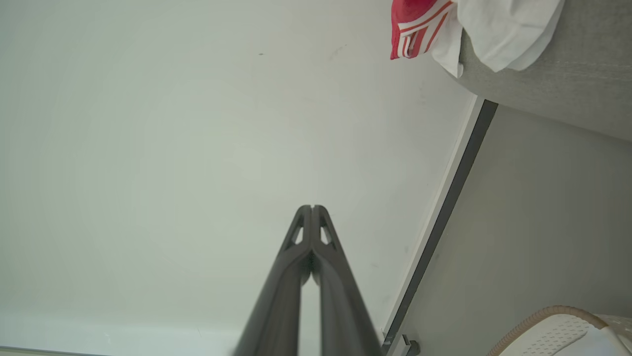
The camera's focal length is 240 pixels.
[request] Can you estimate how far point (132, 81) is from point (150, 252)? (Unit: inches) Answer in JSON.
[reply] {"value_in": 20.5}
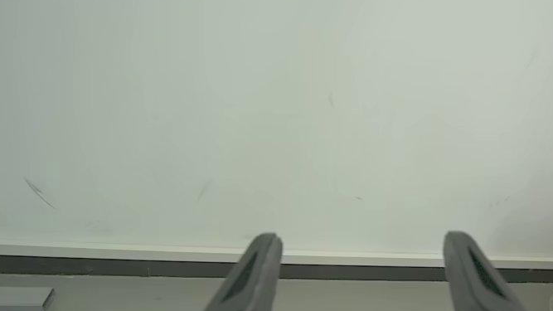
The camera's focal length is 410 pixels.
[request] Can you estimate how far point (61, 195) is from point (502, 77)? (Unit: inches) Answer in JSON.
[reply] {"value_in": 30.3}
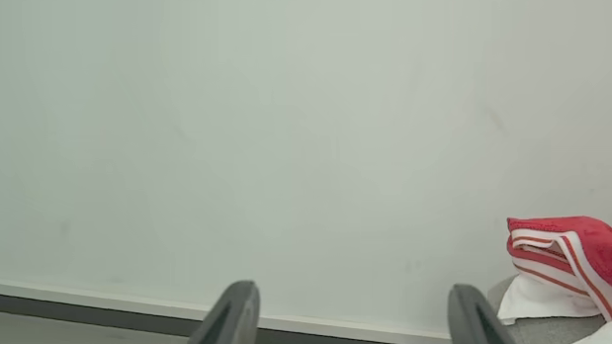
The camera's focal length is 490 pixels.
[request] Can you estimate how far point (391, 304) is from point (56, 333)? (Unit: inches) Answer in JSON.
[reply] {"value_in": 22.6}
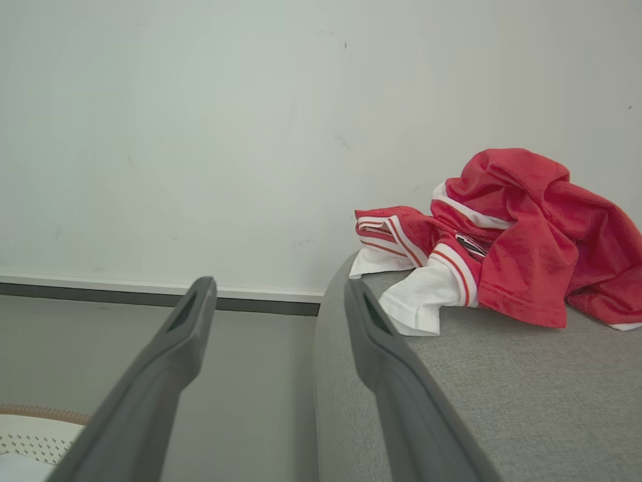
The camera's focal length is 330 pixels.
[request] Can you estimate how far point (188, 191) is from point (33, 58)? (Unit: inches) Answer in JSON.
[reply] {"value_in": 14.0}
